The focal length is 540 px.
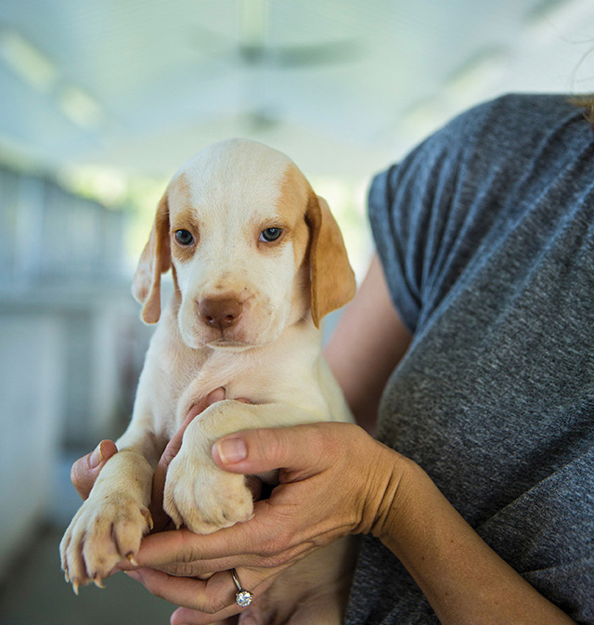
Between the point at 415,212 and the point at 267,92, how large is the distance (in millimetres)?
9593

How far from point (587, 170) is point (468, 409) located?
691 millimetres

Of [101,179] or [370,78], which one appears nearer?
[101,179]

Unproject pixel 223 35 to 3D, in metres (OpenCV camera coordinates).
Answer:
(-1.01, -3.79, 7.39)

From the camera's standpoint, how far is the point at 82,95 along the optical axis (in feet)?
23.0

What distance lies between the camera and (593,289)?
48.5 inches

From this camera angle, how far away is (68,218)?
21.3 ft

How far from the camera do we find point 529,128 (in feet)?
5.08

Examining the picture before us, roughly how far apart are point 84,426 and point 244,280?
471cm

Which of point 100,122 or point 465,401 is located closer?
point 465,401

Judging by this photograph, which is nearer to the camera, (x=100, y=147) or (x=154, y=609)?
(x=154, y=609)

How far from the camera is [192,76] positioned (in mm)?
8617

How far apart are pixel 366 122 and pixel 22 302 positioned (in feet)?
29.1

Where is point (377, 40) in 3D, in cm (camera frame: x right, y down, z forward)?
(118, -401, 795)

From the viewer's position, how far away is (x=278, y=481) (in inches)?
45.2

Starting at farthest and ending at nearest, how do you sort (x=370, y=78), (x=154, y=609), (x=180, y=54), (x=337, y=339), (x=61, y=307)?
1. (x=370, y=78)
2. (x=180, y=54)
3. (x=61, y=307)
4. (x=154, y=609)
5. (x=337, y=339)

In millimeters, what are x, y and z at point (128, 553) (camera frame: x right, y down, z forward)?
(-285, 407, 912)

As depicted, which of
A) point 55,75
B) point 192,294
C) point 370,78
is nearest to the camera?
point 192,294

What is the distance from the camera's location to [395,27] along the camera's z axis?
24.7 ft

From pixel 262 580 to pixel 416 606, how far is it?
0.36 m

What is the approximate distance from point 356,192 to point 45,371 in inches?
184

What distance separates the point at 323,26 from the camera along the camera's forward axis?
26.1ft

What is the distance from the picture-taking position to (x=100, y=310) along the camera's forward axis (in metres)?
6.38
